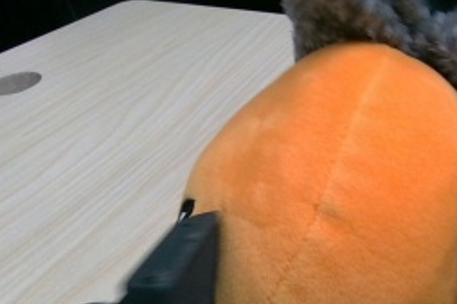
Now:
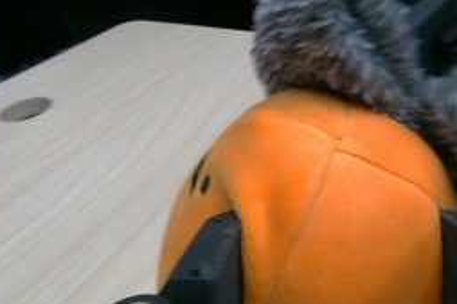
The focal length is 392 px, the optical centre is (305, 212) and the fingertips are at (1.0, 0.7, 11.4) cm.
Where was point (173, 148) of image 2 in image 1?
[167, 123]
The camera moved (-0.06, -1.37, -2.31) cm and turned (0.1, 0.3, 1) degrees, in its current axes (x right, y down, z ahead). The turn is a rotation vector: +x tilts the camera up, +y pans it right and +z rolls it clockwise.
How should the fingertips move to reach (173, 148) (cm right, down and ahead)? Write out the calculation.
Same point in image 1: (167, 123)
Lens distortion: small
Without the rotation = (167, 123) rotated by (-0.1, -0.3, -1) degrees = (163, 126)
Parallax in y = 126 - 148 = -22 px
Pixels from centre = 126 - 212 = -86 px
Depth = (focal length · move down - pixels from centre · move ahead) / parallax = (392 · (-1.37) - (-86) · (-2.31)) / (-22) = (-537.04 - 198.66) / (-22) = -735.7 / (-22) = 33.4 cm
Right of the camera = (x - centre x) · depth / focal length = (173 - 305) · 33.4 / 392 = -11.2 cm
Down from the camera = (y - centre y) · depth / focal length = (148 - 212) · 33.4 / 392 = -5.5 cm
Offset = (right, down, depth) - fingertips = (-11.2, -5.5, 33.4) - (1.0, 0.7, 11.4) = (-12.2, -6.2, 22.0) cm
If I closed now, would that point be between the fingertips? no
